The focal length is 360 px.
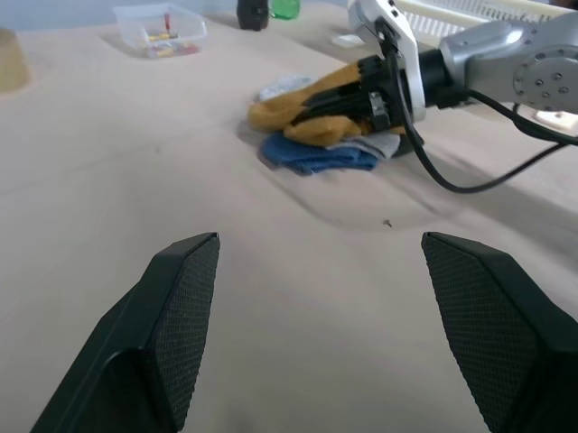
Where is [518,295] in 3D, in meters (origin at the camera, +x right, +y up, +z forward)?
(0.042, -0.014, 0.065)

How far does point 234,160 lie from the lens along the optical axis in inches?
12.41

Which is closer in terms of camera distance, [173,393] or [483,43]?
[173,393]

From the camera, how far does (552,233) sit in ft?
0.945

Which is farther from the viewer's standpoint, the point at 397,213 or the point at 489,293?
the point at 397,213

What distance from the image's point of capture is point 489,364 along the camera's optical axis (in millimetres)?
70

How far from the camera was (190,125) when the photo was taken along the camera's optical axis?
0.361 meters

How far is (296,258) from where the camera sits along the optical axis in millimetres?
234

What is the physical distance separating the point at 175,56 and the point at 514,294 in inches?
21.99

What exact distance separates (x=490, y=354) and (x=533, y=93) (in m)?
0.267

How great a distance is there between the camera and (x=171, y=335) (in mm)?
65

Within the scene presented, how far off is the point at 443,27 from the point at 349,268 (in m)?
0.409

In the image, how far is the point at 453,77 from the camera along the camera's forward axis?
0.283 metres

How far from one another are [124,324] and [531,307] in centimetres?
7.2

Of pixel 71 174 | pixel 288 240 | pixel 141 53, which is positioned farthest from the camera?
pixel 141 53

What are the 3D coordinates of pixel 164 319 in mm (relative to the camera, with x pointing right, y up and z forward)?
(-22, -18, 63)

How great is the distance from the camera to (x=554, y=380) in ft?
0.186

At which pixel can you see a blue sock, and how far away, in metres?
(316,153), 0.308 metres
